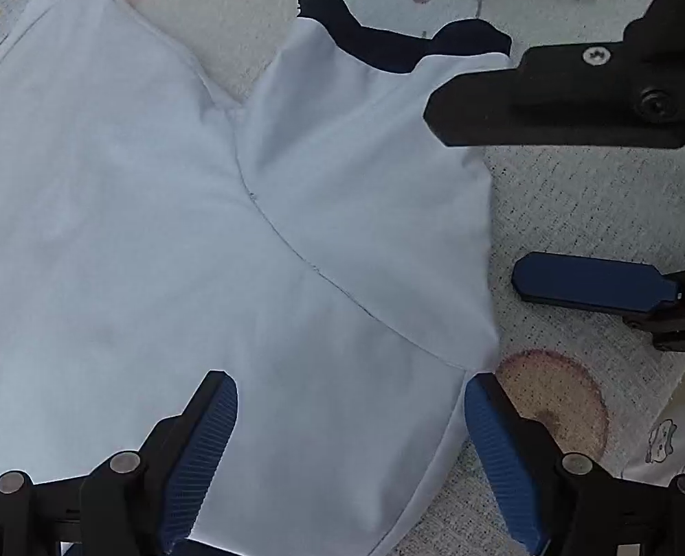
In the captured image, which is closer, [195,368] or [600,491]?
[600,491]

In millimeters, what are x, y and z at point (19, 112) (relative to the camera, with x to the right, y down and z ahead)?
(-220, -108, 207)

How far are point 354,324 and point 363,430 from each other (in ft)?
0.12

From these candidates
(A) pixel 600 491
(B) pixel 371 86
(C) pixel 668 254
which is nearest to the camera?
(A) pixel 600 491

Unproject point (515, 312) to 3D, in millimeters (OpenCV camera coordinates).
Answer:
(58, 12, 133)

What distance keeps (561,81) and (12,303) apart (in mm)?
239

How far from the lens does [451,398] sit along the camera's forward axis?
0.13 m

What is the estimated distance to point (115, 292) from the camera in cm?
15.4

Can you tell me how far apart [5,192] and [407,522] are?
0.877 ft

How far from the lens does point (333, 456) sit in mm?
129

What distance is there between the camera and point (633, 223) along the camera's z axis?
13.0 centimetres

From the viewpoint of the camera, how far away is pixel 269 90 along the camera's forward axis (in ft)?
0.54

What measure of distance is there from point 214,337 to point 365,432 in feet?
0.20

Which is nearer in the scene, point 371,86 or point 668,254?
point 668,254

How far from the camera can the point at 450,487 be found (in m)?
0.12

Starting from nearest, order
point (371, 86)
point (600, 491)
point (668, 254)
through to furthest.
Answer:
1. point (600, 491)
2. point (668, 254)
3. point (371, 86)

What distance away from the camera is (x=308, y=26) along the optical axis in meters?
0.16

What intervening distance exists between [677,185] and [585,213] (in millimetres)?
50

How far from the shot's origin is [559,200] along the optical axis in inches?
5.42

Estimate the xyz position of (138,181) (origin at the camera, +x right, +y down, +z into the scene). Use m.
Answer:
(-0.088, -0.041, 0.164)

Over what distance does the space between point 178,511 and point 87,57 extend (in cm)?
25.4

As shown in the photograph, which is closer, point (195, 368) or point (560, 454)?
point (560, 454)

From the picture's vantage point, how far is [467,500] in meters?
0.12
